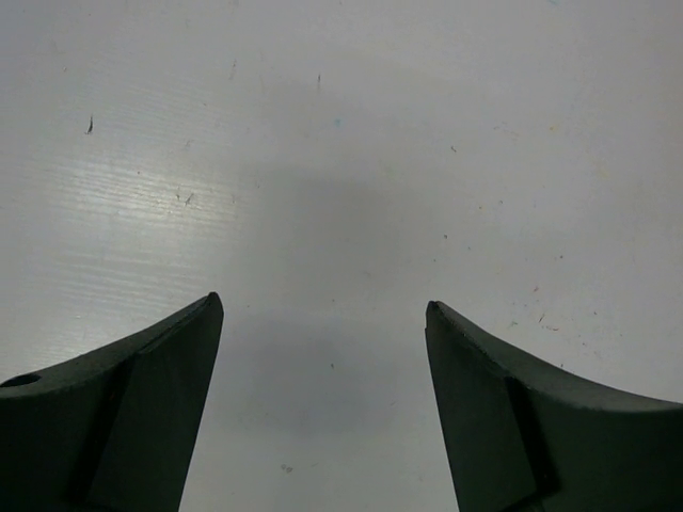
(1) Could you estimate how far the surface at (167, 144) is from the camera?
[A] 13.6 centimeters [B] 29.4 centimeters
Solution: B
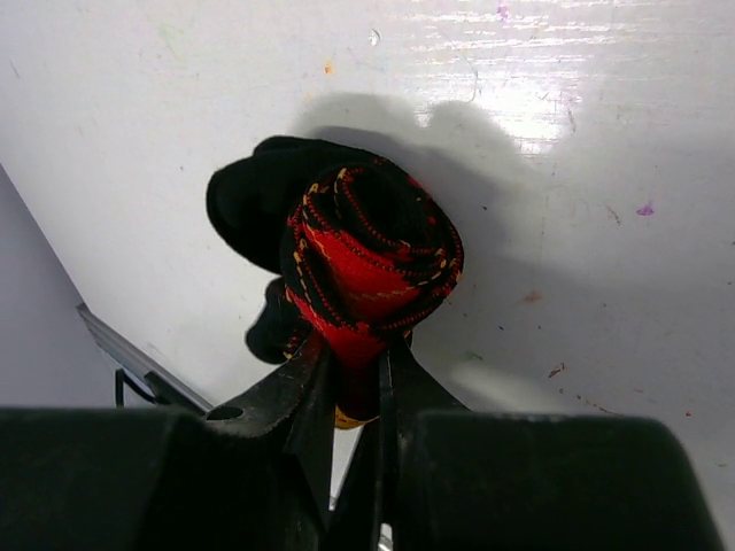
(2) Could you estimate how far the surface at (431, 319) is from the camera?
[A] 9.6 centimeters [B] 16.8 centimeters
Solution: B
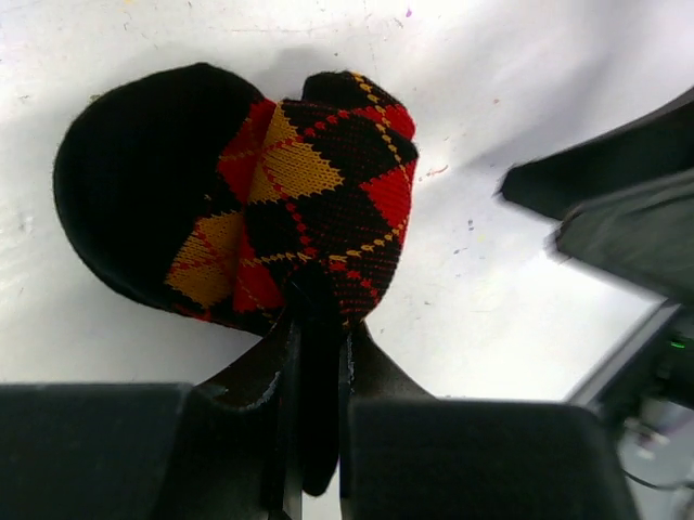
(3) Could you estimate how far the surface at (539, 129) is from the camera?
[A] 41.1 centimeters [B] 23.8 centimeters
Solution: B
